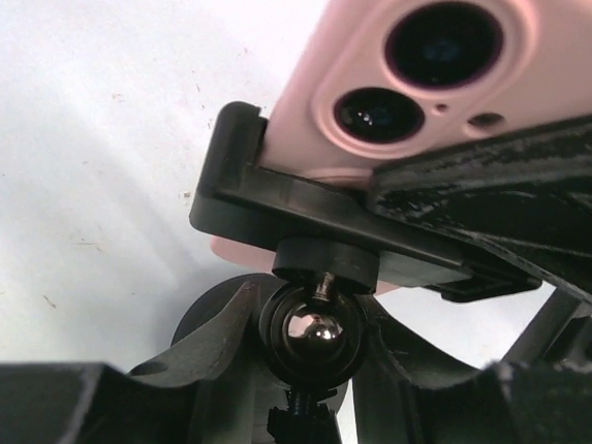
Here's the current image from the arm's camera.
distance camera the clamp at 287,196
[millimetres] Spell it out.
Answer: ninety millimetres
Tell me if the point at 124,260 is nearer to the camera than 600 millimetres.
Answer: yes
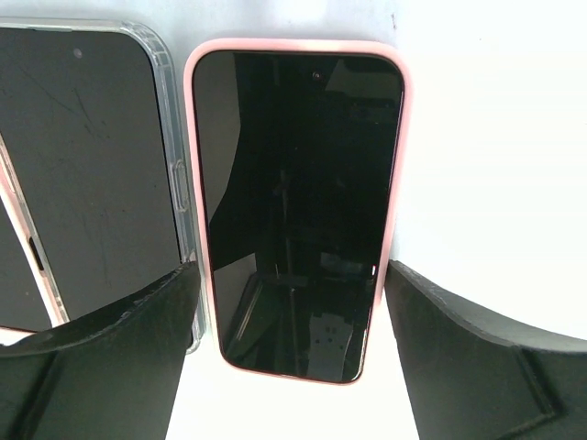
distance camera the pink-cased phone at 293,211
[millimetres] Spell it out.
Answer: one hundred thirty-two millimetres
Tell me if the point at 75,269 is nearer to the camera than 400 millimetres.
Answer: yes
